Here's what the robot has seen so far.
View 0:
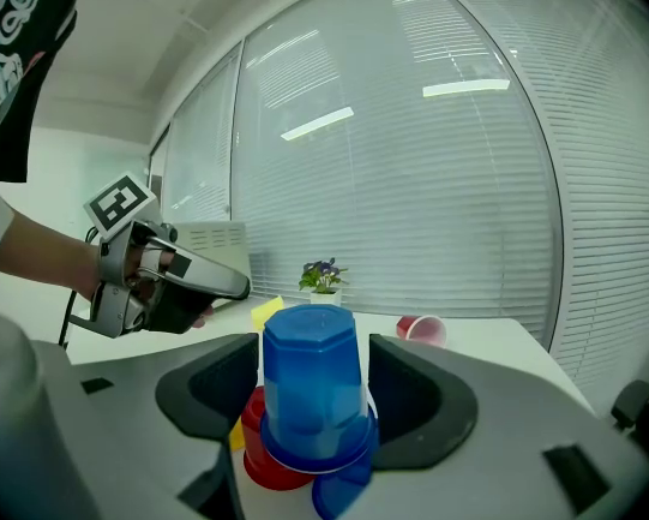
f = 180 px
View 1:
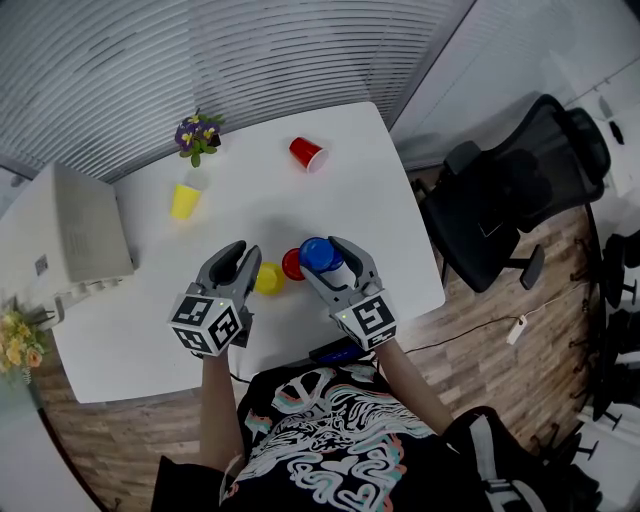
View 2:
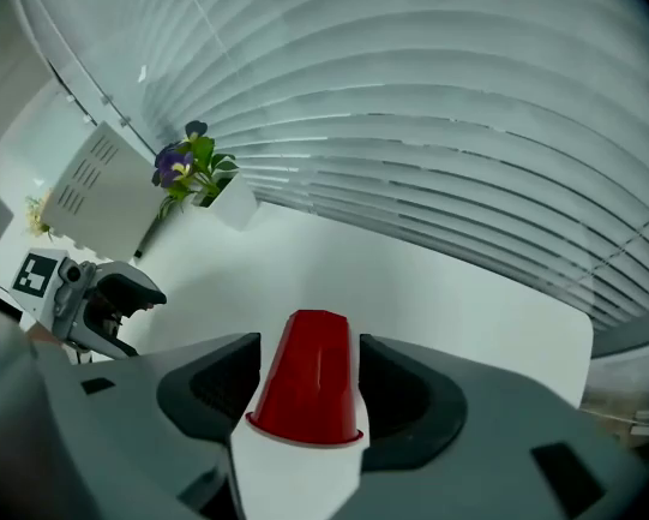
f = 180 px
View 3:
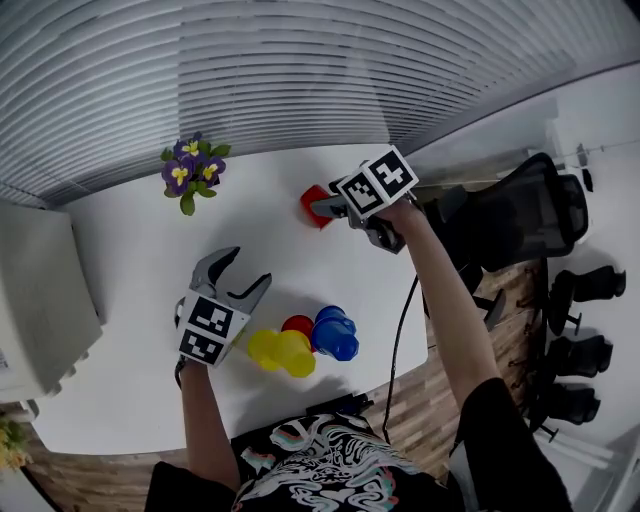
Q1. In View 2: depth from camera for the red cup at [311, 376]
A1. Roughly 102 millimetres.

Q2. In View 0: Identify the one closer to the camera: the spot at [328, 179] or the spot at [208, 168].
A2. The spot at [328, 179].

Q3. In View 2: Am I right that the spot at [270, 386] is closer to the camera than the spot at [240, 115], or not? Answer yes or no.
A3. Yes.

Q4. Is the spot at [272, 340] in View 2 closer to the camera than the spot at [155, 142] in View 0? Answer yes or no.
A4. Yes.

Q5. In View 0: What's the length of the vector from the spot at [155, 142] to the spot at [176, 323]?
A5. Roughly 2714 millimetres.

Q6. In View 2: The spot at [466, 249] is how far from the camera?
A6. Roughly 160 millimetres.

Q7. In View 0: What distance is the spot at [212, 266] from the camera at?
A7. Roughly 146 millimetres.

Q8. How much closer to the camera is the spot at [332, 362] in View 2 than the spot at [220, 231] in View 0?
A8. 374 millimetres.

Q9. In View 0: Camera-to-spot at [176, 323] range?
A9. Roughly 160 millimetres.

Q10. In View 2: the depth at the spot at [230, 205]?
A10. Roughly 217 millimetres.

